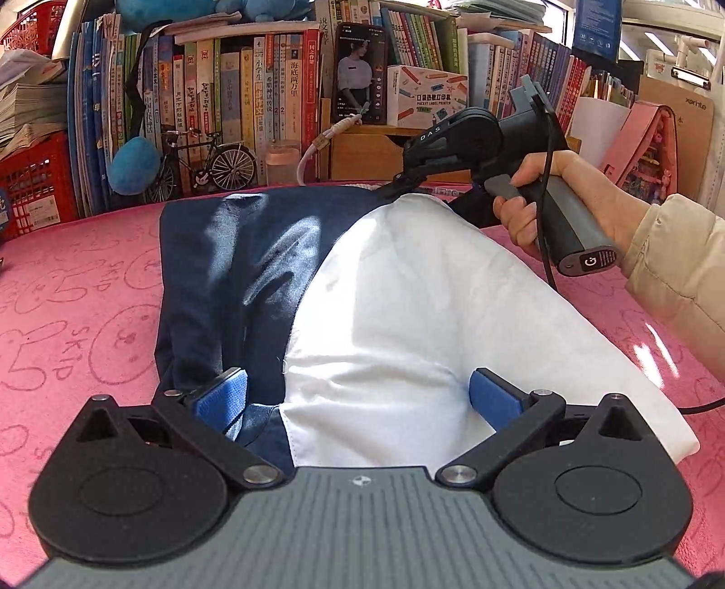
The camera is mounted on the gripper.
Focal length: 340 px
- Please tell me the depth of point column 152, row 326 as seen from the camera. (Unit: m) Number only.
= 0.193
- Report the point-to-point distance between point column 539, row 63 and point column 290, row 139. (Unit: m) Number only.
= 0.475
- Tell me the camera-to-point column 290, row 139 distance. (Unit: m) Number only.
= 0.437
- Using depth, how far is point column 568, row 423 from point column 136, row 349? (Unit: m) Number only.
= 0.220
